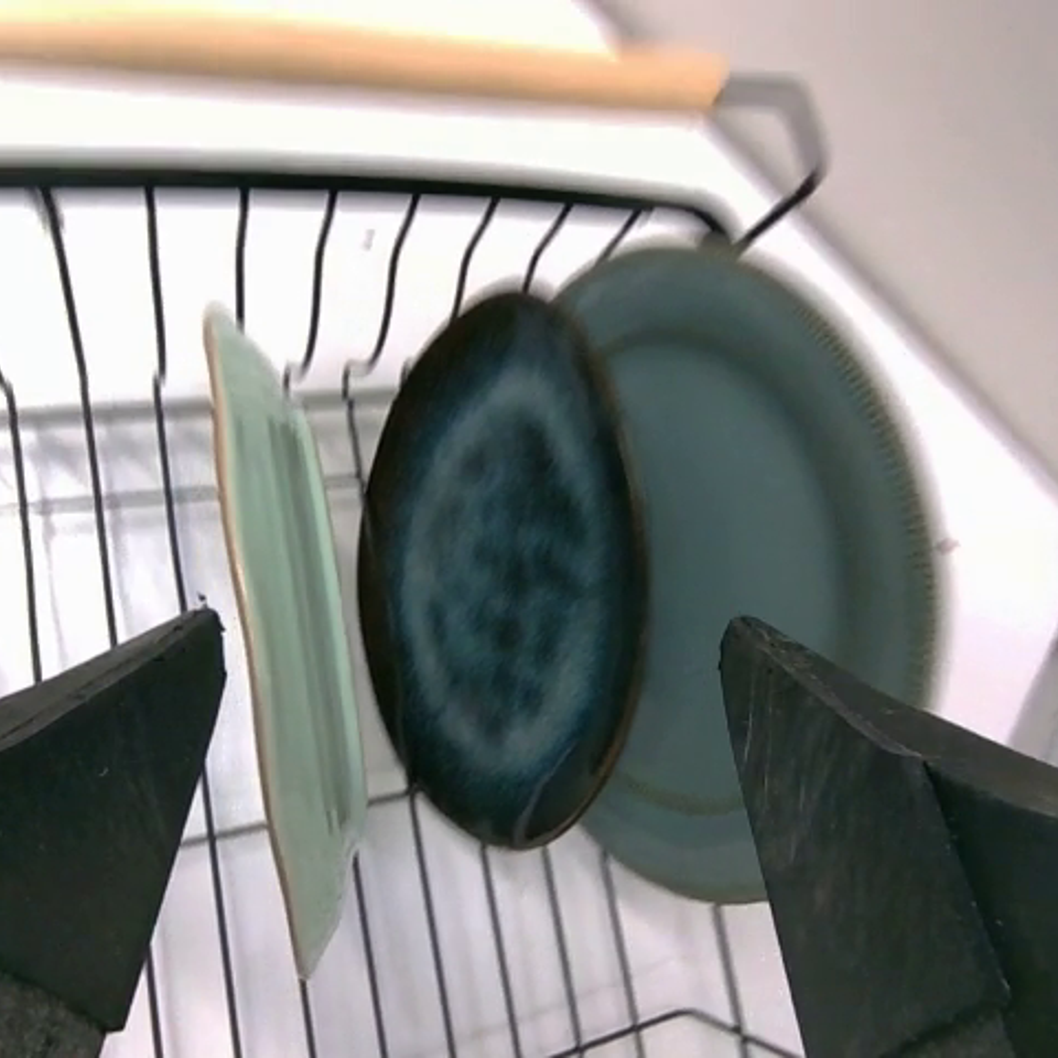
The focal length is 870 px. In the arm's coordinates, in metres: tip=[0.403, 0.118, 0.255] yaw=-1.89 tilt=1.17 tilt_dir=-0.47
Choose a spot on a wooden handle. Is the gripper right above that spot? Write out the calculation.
Wooden handle: pixel (45, 34)
Spot straight below the gripper: (296, 708)
Offset right in the image ≈ -0.088 m
Offset up in the image ≈ 0.129 m
Image right, in the arm's axes = (cos(yaw), sin(yaw)) = (cos(-1.89), sin(-1.89)) = (-0.314, -0.949)
Image up, in the arm's axes = (-sin(yaw), cos(yaw)) = (0.949, -0.314)
Move = offset right × image right + offset up × image up = -0.088 × (-0.314, -0.949) + 0.129 × (0.949, -0.314) = (0.150, 0.043) m
Target = tip + move = (0.403, 0.118) + (0.150, 0.043) = (0.553, 0.161) m
Length of the move = √(0.150² + 0.043²) = 0.156 m
Lined up (within 0.02 m)? 0.156 ≥ 0.02, so no
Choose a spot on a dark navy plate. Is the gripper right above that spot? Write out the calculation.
Dark navy plate: pixel (505, 563)
Spot straight below the gripper: (296, 708)
Offset right in the image ≈ 0.061 m
Offset up in the image ≈ 0.049 m
Image right, in the arm's axes = (cos(yaw), sin(yaw)) = (cos(-1.89), sin(-1.89)) = (-0.314, -0.949)
Image up, in the arm's axes = (-sin(yaw), cos(yaw)) = (0.949, -0.314)
Move = offset right × image right + offset up × image up = 0.061 × (-0.314, -0.949) + 0.049 × (0.949, -0.314) = (0.027, -0.073) m
Target = tip + move = (0.403, 0.118) + (0.027, -0.073) = (0.430, 0.045) m
Length of the move = √(0.027² + (-0.073)²) = 0.078 m
Lined up (within 0.02 m)? 0.078 ≥ 0.02, so no
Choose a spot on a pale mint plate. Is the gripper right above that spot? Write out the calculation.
Pale mint plate: pixel (265, 446)
Spot straight below the gripper: (296, 708)
Offset right in the image ≈ -0.032 m
Offset up in the image ≈ 0.055 m
Image right, in the arm's axes = (cos(yaw), sin(yaw)) = (cos(-1.89), sin(-1.89)) = (-0.314, -0.949)
Image up, in the arm's axes = (-sin(yaw), cos(yaw)) = (0.949, -0.314)
Move = offset right × image right + offset up × image up = -0.032 × (-0.314, -0.949) + 0.055 × (0.949, -0.314) = (0.062, 0.013) m
Target = tip + move = (0.403, 0.118) + (0.062, 0.013) = (0.465, 0.131) m
Length of the move = √(0.062² + 0.013²) = 0.063 m
Lined up (within 0.02 m)? 0.063 ≥ 0.02, so no
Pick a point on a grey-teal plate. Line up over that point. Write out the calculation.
Grey-teal plate: pixel (774, 468)
Spot straight below the gripper: (296, 708)
Offset right in the image ≈ 0.113 m
Offset up in the image ≈ 0.064 m
Image right, in the arm's axes = (cos(yaw), sin(yaw)) = (cos(-1.89), sin(-1.89)) = (-0.314, -0.949)
Image up, in the arm's axes = (-sin(yaw), cos(yaw)) = (0.949, -0.314)
Move = offset right × image right + offset up × image up = 0.113 × (-0.314, -0.949) + 0.064 × (0.949, -0.314) = (0.025, -0.127) m
Target = tip + move = (0.403, 0.118) + (0.025, -0.127) = (0.428, -0.009) m
Length of the move = √(0.025² + (-0.127)²) = 0.129 m
Lined up to begin with (within 0.02 m)? 0.129 ≥ 0.02, so no
